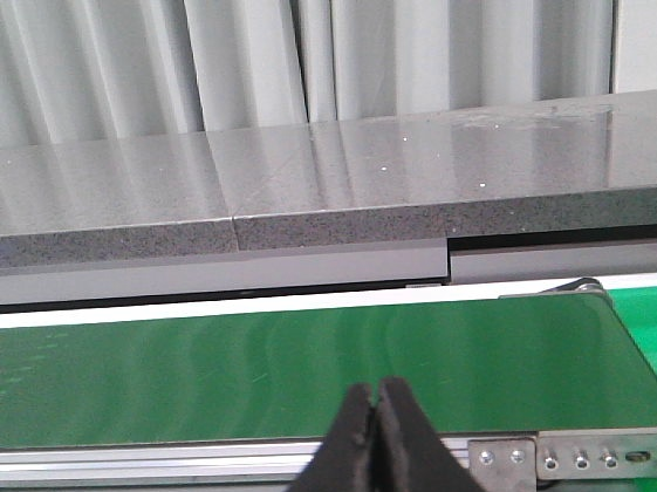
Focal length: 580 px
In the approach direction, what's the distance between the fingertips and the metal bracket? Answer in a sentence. The forward offset of the metal bracket from the gripper's fingertips along the approach axis is 14.6 cm.
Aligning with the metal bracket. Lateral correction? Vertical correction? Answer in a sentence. Before approaching the metal bracket, the arm must first move 6.2 cm to the right and 12.8 cm down.
